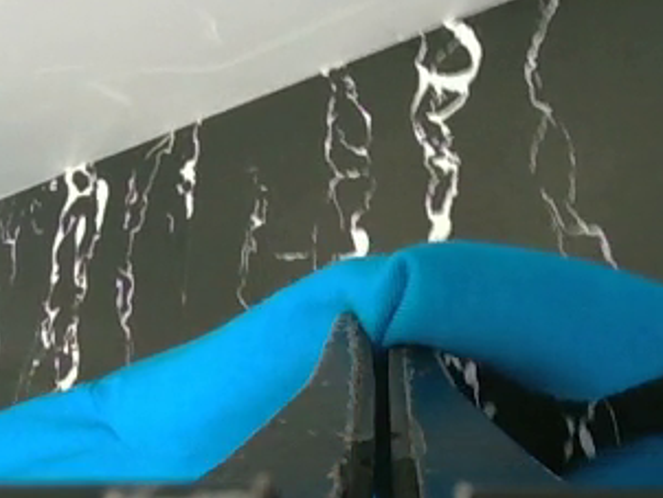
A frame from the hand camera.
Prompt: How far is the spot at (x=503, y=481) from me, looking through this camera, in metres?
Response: 0.079 metres

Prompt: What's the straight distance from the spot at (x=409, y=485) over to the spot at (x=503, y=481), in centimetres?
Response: 0.9 centimetres

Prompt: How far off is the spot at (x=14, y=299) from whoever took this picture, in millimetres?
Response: 447 millimetres

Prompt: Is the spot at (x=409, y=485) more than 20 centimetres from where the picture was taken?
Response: nope

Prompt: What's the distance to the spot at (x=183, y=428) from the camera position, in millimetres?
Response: 209 millimetres

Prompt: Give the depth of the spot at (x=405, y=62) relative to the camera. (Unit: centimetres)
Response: 30.7 centimetres

